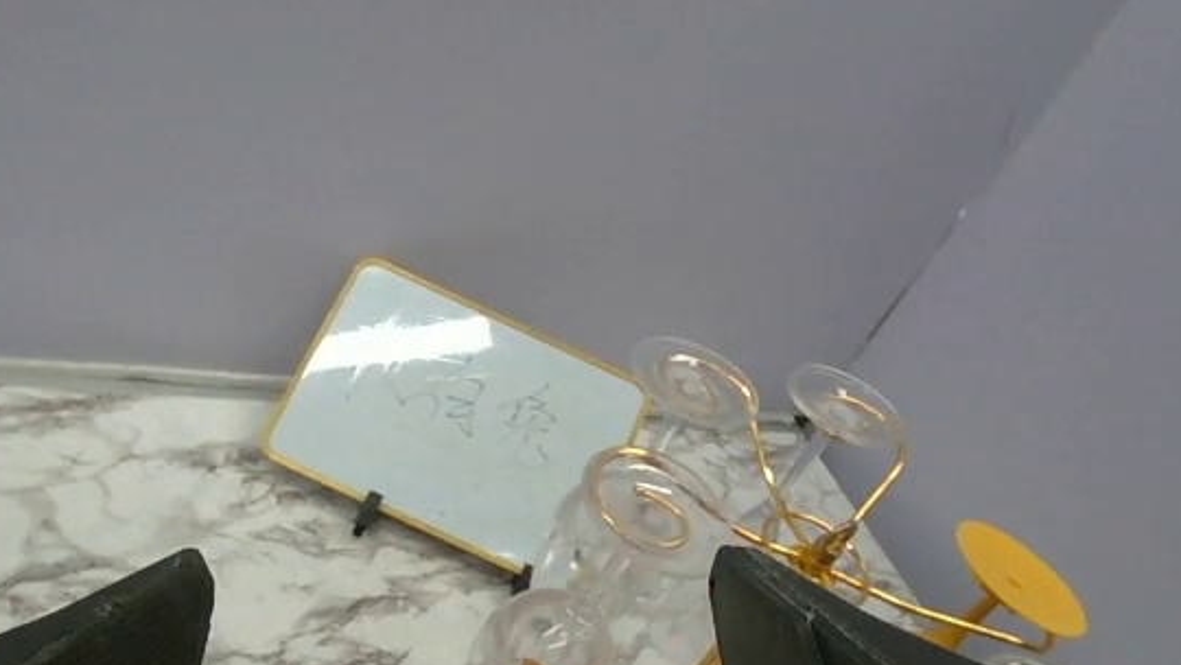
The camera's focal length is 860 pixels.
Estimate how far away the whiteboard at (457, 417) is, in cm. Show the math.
Actual size ≈ 20.6 cm
Edges: (408, 522), (503, 320)
Size in pixels = √((503 − 408)² + (522 − 320)²) = 223 px
Depth = focal length × actual size / size in pixels = 860 × 20.6 / 223 = 79.4 cm
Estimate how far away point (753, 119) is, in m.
0.786
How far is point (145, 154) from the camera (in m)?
0.661
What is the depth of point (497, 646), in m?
0.417
